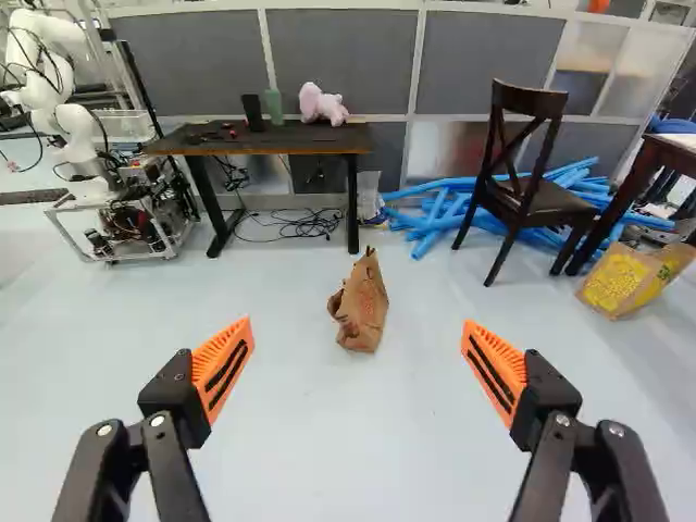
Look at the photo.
The distance from the camera to the point at column 522, row 22 is 4.7 ft.
In the depth comparison of the point at column 243, row 211 and the point at column 513, row 197, the closer one is the point at column 513, row 197.
In camera coordinates, the point at column 556, row 87 has a depth of 5.4 ft.
